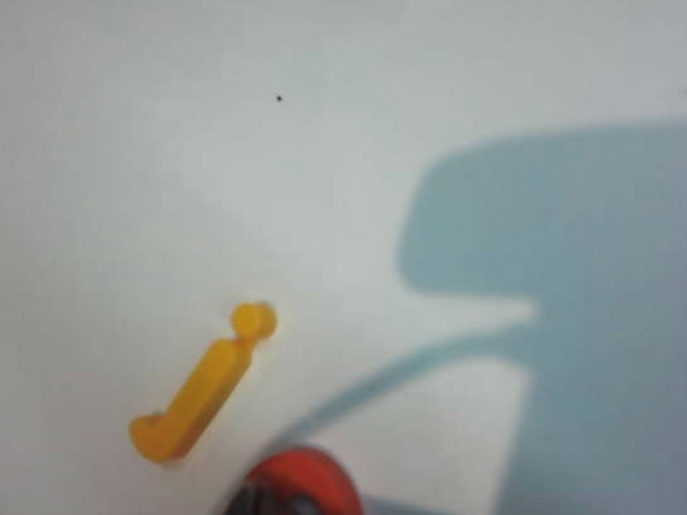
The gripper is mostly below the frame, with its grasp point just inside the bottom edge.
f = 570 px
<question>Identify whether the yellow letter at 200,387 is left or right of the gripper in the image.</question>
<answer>Left.</answer>
